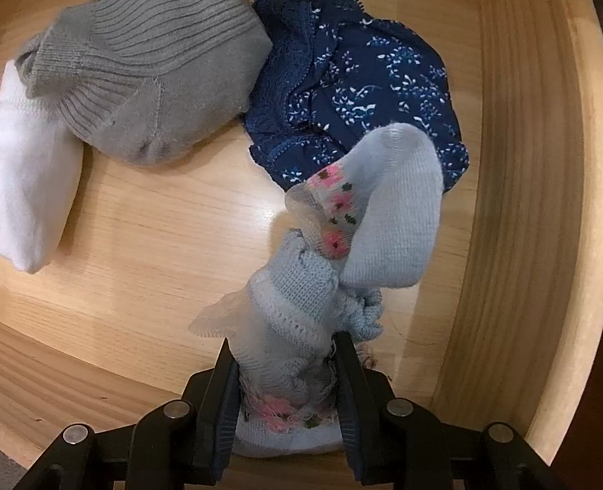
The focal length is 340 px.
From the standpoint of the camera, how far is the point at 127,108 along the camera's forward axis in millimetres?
101

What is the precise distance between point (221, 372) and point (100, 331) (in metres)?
0.107

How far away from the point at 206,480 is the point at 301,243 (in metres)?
0.067

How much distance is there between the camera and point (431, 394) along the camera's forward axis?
138 mm

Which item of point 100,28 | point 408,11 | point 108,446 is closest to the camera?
point 108,446

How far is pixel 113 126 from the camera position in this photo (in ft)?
0.346

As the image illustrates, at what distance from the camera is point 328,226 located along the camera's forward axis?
0.323 feet

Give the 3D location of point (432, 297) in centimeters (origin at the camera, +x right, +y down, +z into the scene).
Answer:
(5.5, 2.2, 13.7)

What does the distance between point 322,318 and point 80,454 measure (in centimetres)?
7.4

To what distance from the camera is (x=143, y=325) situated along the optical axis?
15.0 centimetres

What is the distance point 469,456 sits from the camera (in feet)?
0.206

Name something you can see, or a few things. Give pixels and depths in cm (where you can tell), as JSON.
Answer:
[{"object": "wooden drawer", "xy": [179, 224]}, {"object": "light blue flowered sock", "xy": [307, 313], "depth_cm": 9.6}]

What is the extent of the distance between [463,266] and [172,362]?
0.139 meters

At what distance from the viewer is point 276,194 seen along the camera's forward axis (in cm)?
13.6

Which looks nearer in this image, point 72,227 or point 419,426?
point 419,426

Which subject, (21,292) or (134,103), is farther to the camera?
(21,292)

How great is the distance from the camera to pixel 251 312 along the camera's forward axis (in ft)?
0.321

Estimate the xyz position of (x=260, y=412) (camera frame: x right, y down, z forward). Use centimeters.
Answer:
(-1.3, 5.5, 10.4)
